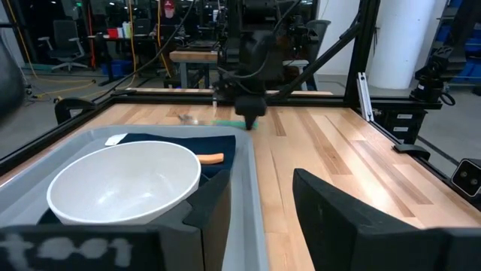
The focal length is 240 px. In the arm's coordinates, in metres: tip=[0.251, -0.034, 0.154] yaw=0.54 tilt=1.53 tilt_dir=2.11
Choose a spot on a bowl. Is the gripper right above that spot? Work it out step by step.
Bowl: pixel (129, 181)
Going straight down, the gripper lands: below the image
Gap right in the image ≈ -0.153 m
Gap up in the image ≈ 0.176 m
Image right, in the arm's axes = (cos(yaw), sin(yaw)) = (cos(0.54), sin(0.54)) = (0.858, 0.514)
Image up, in the arm's axes = (-sin(yaw), cos(yaw)) = (-0.514, 0.858)
Move = gap right × image right + gap up × image up = -0.153 × (0.858, 0.514) + 0.176 × (-0.514, 0.858) = (-0.222, 0.072) m
Target = tip + move = (0.251, -0.034) + (-0.222, 0.072) = (0.029, 0.038) m
Distance to move = √((-0.222)² + 0.072²) = 0.233 m
Lined up (within 0.02 m)? 0.233 ≥ 0.02, so no
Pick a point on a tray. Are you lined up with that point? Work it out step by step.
Tray: pixel (24, 207)
Going straight down, the gripper lands: below the image
Gap right in the image ≈ -0.299 m
Gap up in the image ≈ 0.168 m
Image right, in the arm's axes = (cos(yaw), sin(yaw)) = (cos(0.54), sin(0.54)) = (0.858, 0.514)
Image up, in the arm's axes = (-sin(yaw), cos(yaw)) = (-0.514, 0.858)
Move = gap right × image right + gap up × image up = -0.299 × (0.858, 0.514) + 0.168 × (-0.514, 0.858) = (-0.343, -0.010) m
Target = tip + move = (0.251, -0.034) + (-0.343, -0.010) = (-0.092, -0.044) m
Distance to move = √((-0.343)² + (-0.010)²) = 0.343 m
Lined up (within 0.02 m)? 0.343 ≥ 0.02, so no
